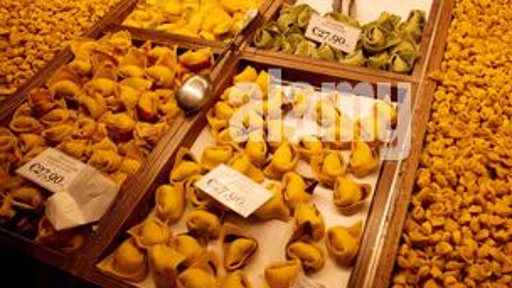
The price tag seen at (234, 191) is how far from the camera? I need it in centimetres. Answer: around 54.0 cm
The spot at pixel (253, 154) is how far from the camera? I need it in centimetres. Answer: around 59.5 cm
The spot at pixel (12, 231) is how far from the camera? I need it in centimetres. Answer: around 54.6 cm
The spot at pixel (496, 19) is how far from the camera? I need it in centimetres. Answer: around 72.6 cm
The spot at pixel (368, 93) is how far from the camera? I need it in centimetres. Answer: around 67.2 cm
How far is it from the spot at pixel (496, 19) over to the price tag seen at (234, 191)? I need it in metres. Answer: around 0.466 m
